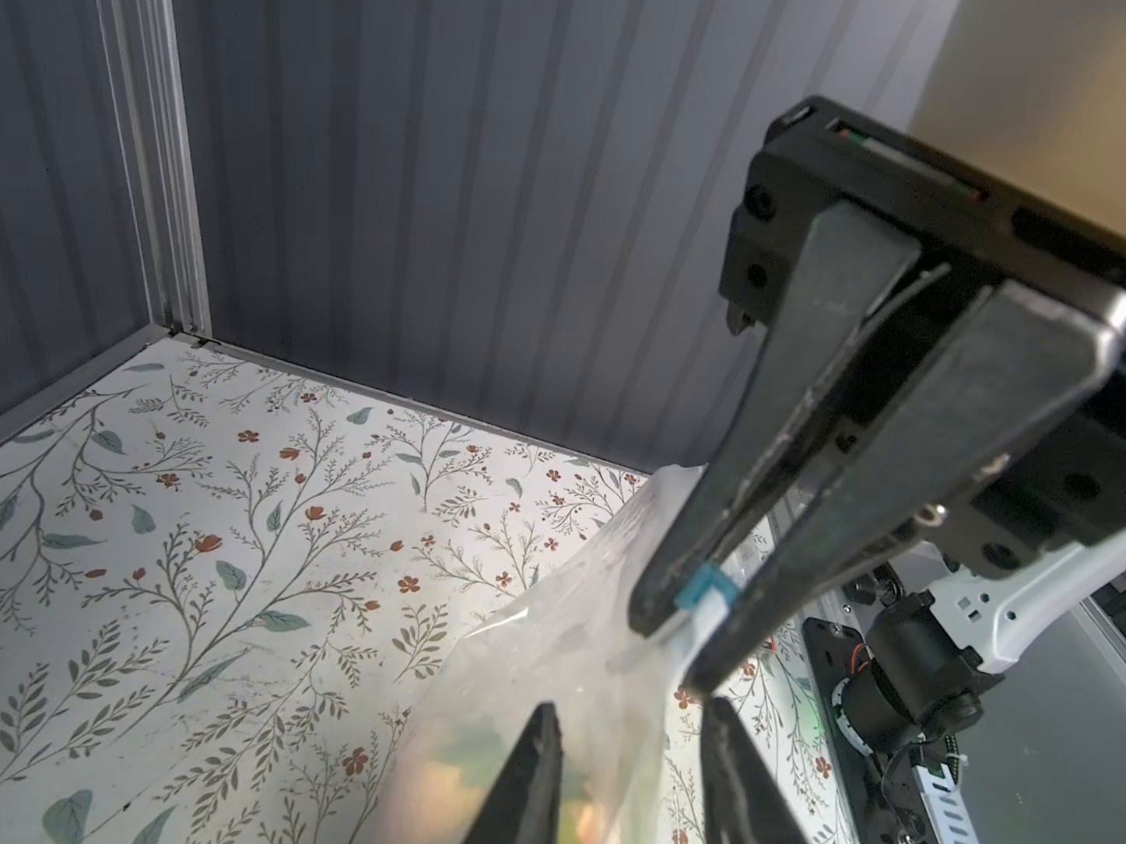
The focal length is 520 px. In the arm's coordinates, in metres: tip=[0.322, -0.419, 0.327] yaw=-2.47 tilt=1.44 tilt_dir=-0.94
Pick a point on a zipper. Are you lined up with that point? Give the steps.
Zipper: pixel (697, 590)
Spot straight below the gripper: (625, 731)
Offset right in the image ≈ 0.005 m
Offset up in the image ≈ 0.009 m
Image right, in the arm's axes = (cos(yaw), sin(yaw)) = (cos(-2.47), sin(-2.47)) = (-0.783, -0.622)
Image up, in the arm's axes = (-sin(yaw), cos(yaw)) = (0.622, -0.783)
Move = offset right * image right + offset up * image up = 0.005 * (-0.783, -0.622) + 0.009 * (0.622, -0.783) = (0.002, -0.010) m
New position = tip + move = (0.322, -0.419) + (0.002, -0.010) = (0.324, -0.429) m
Distance to move = sqrt(0.002^2 + (-0.010)^2) = 0.010 m
Lined up (within 0.02 m)? 0.010 < 0.02, so yes
